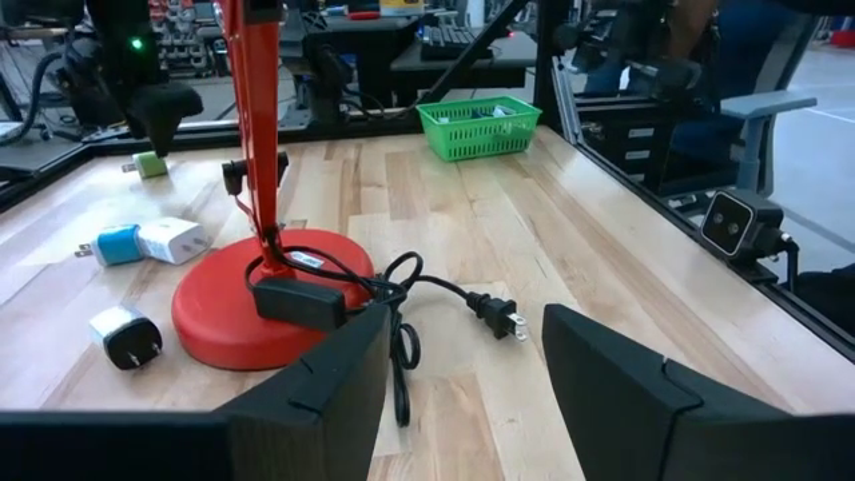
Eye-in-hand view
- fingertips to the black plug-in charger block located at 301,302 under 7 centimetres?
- No.
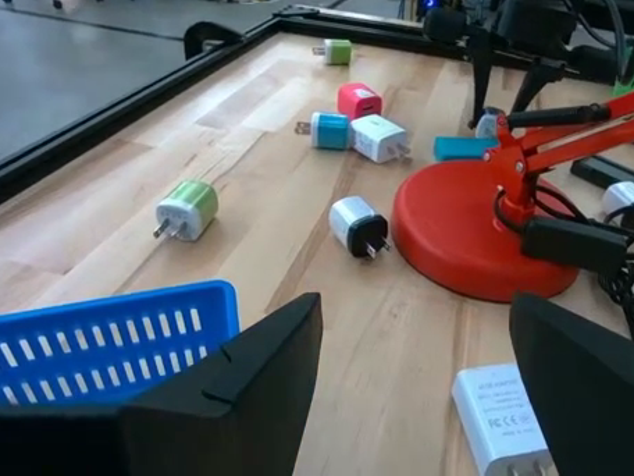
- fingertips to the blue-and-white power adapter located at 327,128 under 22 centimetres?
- No.
